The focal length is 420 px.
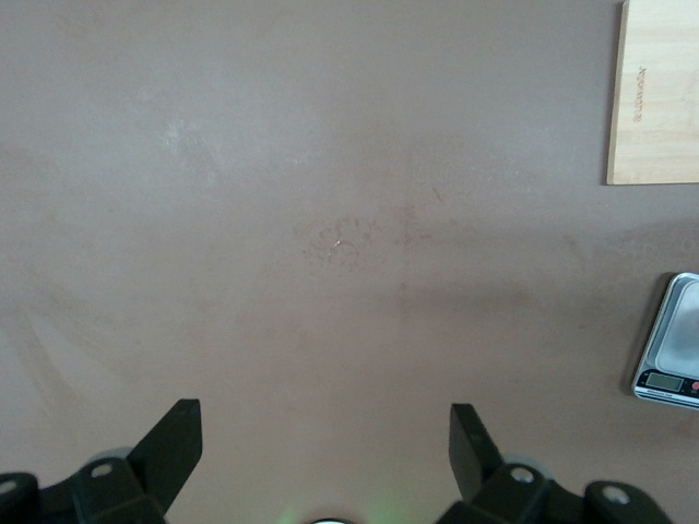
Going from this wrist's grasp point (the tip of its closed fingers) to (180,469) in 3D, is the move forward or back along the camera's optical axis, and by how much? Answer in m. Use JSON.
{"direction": "back", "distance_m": 0.030}

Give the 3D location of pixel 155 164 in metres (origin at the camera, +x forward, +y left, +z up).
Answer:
(0.589, 0.276, 0.143)

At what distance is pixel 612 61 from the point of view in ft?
1.88

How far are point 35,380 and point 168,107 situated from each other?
469 mm

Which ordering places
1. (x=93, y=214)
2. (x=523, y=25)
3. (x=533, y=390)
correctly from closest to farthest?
(x=523, y=25) → (x=93, y=214) → (x=533, y=390)

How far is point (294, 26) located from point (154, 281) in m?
0.41

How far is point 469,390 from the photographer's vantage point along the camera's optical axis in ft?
2.19

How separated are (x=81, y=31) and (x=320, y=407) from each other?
62.7cm

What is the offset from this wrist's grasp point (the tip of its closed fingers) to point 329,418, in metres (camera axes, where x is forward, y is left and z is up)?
(0.509, 0.027, -0.180)

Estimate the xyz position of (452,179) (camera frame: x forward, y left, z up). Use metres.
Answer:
(0.601, -0.142, 0.124)

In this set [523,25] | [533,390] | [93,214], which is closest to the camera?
[523,25]

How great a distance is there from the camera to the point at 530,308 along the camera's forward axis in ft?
2.10

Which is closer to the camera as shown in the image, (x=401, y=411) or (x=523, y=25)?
(x=523, y=25)

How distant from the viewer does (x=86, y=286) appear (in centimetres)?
62.3

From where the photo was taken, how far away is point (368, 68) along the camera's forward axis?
56.9 cm

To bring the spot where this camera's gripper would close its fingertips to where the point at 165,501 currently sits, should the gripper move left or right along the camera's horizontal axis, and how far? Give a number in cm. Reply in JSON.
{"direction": "left", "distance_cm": 4.4}

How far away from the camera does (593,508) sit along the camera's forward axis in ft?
0.31

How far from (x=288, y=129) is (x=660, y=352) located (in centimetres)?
63.0

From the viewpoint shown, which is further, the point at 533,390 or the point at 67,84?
the point at 533,390

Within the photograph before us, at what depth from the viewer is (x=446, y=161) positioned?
595 mm

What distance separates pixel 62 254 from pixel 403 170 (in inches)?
20.05

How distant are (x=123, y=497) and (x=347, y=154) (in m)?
0.54

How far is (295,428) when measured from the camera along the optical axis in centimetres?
67.6

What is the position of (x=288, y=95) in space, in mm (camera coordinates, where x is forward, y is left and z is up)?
(574, 87, 233)

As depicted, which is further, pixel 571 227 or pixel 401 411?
pixel 401 411

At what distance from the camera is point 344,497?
2.307 ft

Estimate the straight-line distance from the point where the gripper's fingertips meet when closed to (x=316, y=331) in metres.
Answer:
0.48
